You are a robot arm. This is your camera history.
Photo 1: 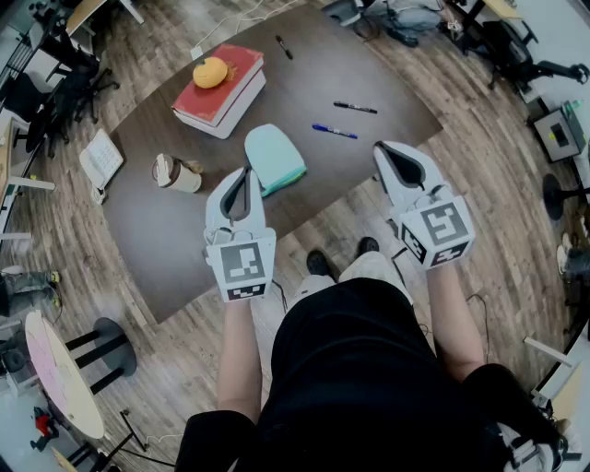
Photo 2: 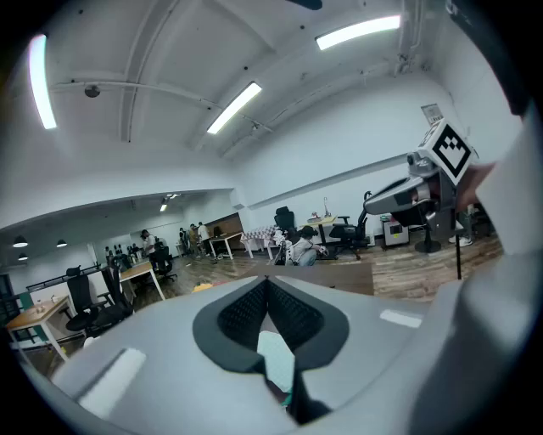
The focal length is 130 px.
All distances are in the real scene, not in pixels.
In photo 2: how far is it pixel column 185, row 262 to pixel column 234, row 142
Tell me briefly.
Somewhere around 4.79 metres.

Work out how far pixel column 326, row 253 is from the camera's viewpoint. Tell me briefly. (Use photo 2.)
About 1.96 metres from the camera.

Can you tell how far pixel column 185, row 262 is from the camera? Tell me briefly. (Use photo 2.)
4.46 metres.

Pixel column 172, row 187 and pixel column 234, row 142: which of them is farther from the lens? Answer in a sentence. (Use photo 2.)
That would be pixel column 234, row 142.

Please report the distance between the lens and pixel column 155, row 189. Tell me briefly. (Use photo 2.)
Roughly 2.08 metres from the viewpoint.

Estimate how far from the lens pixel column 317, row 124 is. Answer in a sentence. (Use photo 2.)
Its depth is about 2.22 metres.

